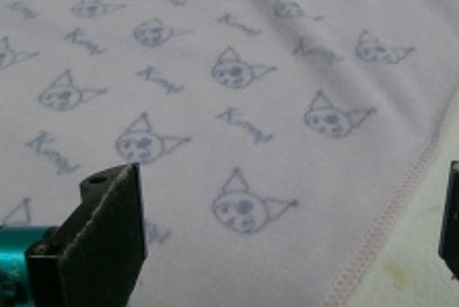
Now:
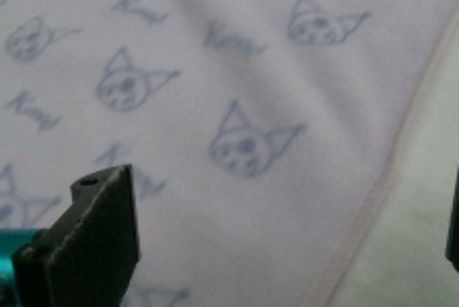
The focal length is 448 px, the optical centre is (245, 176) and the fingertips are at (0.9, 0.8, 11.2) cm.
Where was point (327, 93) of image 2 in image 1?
[388, 93]
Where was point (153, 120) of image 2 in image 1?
[259, 97]
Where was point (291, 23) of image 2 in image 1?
[358, 47]
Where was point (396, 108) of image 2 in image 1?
[437, 107]
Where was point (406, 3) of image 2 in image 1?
[440, 45]
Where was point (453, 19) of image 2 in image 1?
out of view
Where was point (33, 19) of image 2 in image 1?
[153, 19]
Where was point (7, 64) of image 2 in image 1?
[135, 46]
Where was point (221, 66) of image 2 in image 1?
[308, 68]
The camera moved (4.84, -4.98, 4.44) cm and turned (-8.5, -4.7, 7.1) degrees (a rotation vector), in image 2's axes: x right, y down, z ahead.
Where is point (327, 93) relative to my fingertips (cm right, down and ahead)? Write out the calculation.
In image 1: (388, 93)
Lens distortion: small
Corrected for the turn = (388, 93) rotated by (8.5, 4.7, -7.1) degrees = (420, -3)
Shift in y = -3 - 93 = -96 px
Pixels from centre = -3 - 176 = -179 px
Depth = (focal length * move down - pixels from centre * move ahead) / shift = (448 * (-4.98) - (-179) * 4.44) / (-96) = (-2231.04 - (-794.76)) / (-96) = -1436.28 / (-96) = 15.0 cm
Right of the camera = (x - centre x) * depth / focal length = (327 - 245) * 15.0 / 448 = 2.7 cm
Down from the camera = (y - centre y) * depth / focal length = (93 - 176) * 15.0 / 448 = -2.8 cm
Offset = (right, down, depth) - fingertips = (2.7, -2.8, 15.0) - (0.9, 0.8, 11.2) = (1.8, -3.6, 3.8) cm
Between the fingers? no
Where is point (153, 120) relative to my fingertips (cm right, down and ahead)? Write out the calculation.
In image 1: (259, 97)
Lens distortion: small
Corrected for the turn = (259, 97) rotated by (8.5, 4.7, -7.1) degrees = (283, 22)
Shift in x = 283 - 153 = 130 px
Pixels from centre = 283 - 245 = 38 px
Depth = (focal length * move right - pixels from centre * move ahead) / shift = (448 * 4.84 - 38 * 4.44) / 130 = (2168.32 - 168.72) / 130 = 1999.6 / 130 = 15.4 cm
Right of the camera = (x - centre x) * depth / focal length = (153 - 245) * 15.4 / 448 = -3.2 cm
Down from the camera = (y - centre y) * depth / focal length = (120 - 176) * 15.4 / 448 = -1.9 cm
Offset = (right, down, depth) - fingertips = (-3.2, -1.9, 15.4) - (0.9, 0.8, 11.2) = (-4.1, -2.7, 4.2) cm
Between the fingers? no
